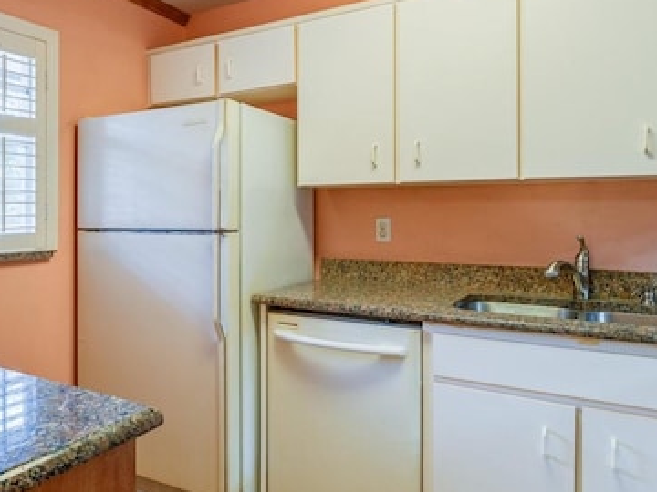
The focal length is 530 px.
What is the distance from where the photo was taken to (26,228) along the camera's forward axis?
1965 millimetres

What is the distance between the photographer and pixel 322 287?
88.9 inches

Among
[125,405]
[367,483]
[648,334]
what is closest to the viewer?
[125,405]

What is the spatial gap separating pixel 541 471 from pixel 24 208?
2001mm

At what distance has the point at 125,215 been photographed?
6.75 ft

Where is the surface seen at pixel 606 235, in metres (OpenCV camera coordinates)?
(1.00, -0.05, 2.11)

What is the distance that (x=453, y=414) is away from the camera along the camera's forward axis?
1762mm

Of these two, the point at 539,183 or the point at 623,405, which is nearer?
the point at 623,405

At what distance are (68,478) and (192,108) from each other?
4.80 feet

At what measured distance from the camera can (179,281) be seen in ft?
6.44

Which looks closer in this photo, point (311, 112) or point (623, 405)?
point (623, 405)

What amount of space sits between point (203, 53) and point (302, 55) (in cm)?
53

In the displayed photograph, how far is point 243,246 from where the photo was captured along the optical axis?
195 centimetres

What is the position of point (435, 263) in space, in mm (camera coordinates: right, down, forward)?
(434, 67, 2335)

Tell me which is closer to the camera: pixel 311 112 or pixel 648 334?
pixel 648 334

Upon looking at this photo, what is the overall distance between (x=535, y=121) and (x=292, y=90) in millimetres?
999

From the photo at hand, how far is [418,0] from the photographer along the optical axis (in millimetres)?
1973

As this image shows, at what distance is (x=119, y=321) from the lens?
6.90ft

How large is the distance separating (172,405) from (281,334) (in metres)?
0.53

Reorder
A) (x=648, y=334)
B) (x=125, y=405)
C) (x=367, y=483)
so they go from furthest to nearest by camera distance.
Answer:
(x=367, y=483) → (x=648, y=334) → (x=125, y=405)

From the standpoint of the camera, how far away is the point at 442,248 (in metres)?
2.33

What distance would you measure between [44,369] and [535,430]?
1.84 m

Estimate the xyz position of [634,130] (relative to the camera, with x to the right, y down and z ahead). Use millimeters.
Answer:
(930, -367, 1774)
